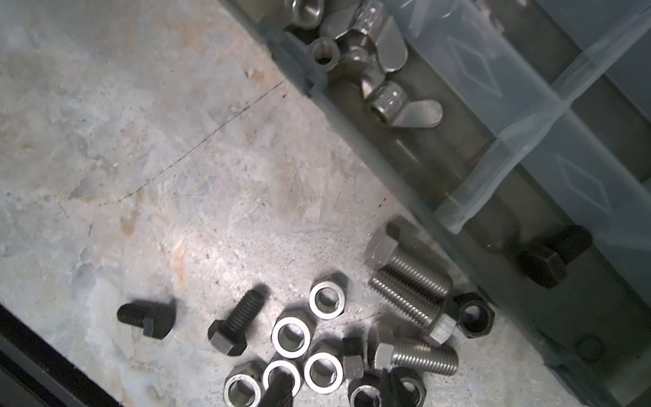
Query: From where this photo was taken, how far away is the screws at column 404, row 296? A rough figure will do. Reply in plain English.
Result: 16 centimetres.
Query: From where this photo was taken, how far away is pixel column 71, row 367? A rough figure will do. Reply in plain English.
Result: 20 centimetres.
Query: From where this photo was taken, how far away is the nuts at column 290, row 337? A rough figure will do. Reply in plain English.
Result: 18 centimetres.
Query: From where this photo was taken, how far away is pixel column 155, row 201? A rough figure will do. Reply in plain English.
Result: 19 centimetres.
Query: From where this photo was taken, how far away is pixel column 364, row 18? A rough figure will do. Reply in plain English.
Result: 16 centimetres.
Query: From where this photo was taken, how far away is pixel column 601, row 111? A rough figure will do. Reply in plain English.
Result: 16 centimetres.
Query: I'd like the distance from the camera to pixel column 558, row 195. A rough figure will do. Reply in plain English.
Result: It's about 16 centimetres away.
